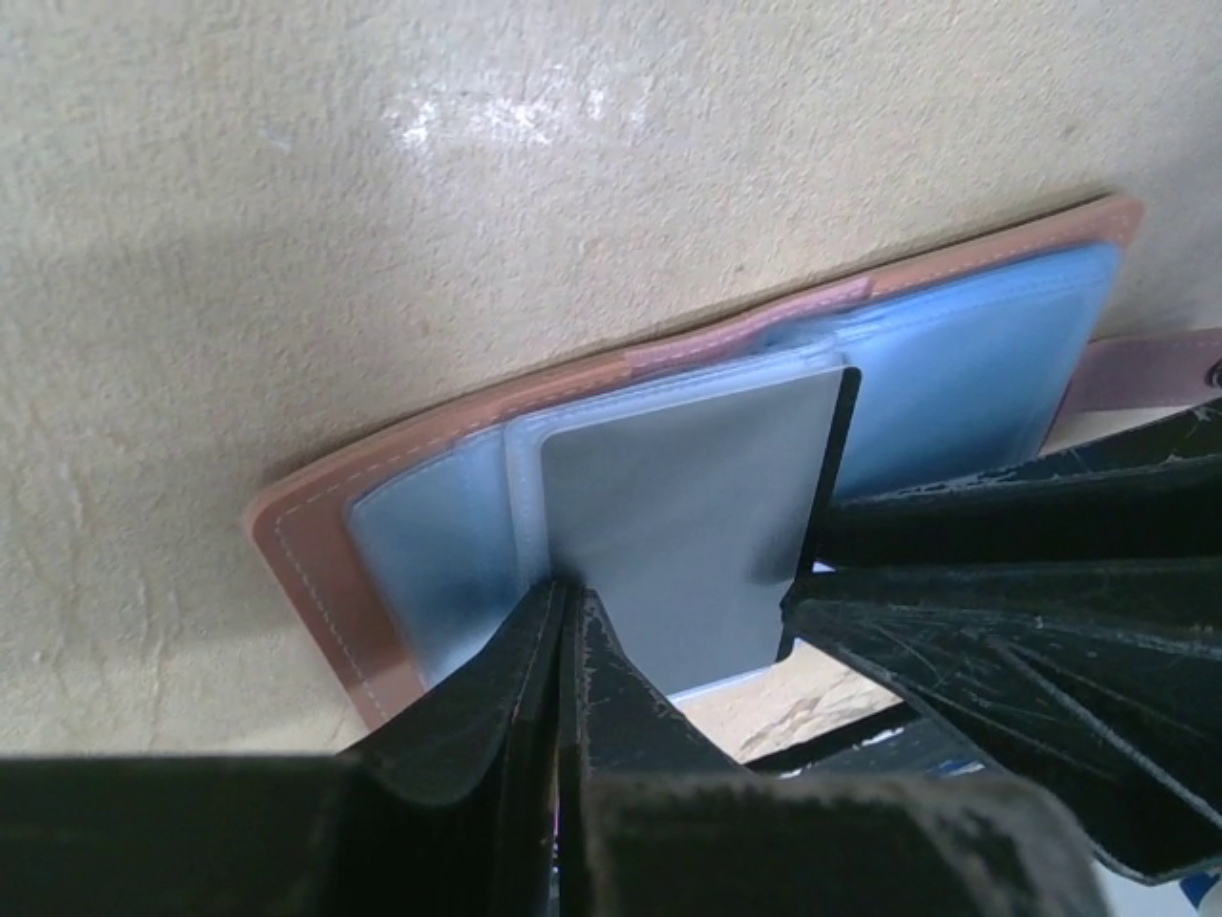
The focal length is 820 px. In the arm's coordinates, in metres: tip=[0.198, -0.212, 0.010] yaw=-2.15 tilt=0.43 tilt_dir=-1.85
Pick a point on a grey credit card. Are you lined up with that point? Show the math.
Grey credit card: at (684, 526)
Spot straight below the gripper: (550, 572)
Gap right in the image ≈ 0.023 m
Gap up in the image ≈ 0.011 m
Image right, in the arm's axes = (cos(yaw), sin(yaw)) = (cos(-2.15), sin(-2.15)) = (-0.547, -0.837)
Image up, in the arm's axes = (-sin(yaw), cos(yaw)) = (0.837, -0.547)
Move = gap right × image right + gap up × image up = 0.023 × (-0.547, -0.837) + 0.011 × (0.837, -0.547) = (-0.003, -0.025) m
Target = tip + move = (0.198, -0.212) + (-0.003, -0.025) = (0.195, -0.237) m
Distance to move = √((-0.003)² + (-0.025)²) = 0.025 m
Lined up (within 0.02 m)? 0.025 ≥ 0.02, so no
